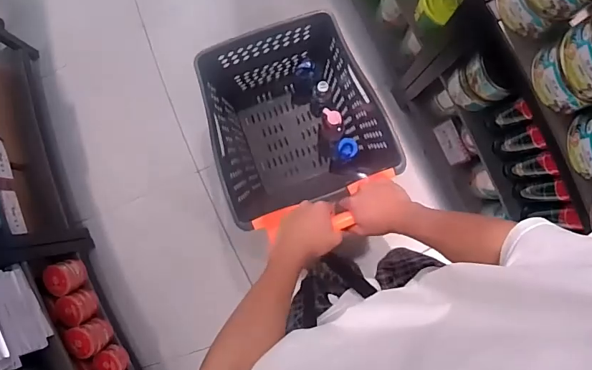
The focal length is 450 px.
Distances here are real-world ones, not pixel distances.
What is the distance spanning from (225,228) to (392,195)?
92.7cm

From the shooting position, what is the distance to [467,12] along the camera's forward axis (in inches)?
32.05

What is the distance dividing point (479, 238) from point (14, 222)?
121.2cm

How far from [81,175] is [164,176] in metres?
0.34

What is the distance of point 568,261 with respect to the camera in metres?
0.30

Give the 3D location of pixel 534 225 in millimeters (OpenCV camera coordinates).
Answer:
(239, 54, 408)

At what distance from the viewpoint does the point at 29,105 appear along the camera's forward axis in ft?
4.57

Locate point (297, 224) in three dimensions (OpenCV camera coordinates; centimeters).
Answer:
(0.2, 5.9, 65.5)

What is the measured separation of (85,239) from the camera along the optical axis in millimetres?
1485

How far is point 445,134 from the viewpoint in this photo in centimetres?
132.1

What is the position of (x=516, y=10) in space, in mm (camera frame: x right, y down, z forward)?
(379, -280, 648)

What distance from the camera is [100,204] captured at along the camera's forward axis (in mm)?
1539

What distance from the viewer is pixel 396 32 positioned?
1.30 metres

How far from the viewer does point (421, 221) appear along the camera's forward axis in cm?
60.7

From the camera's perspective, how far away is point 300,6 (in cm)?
193.7
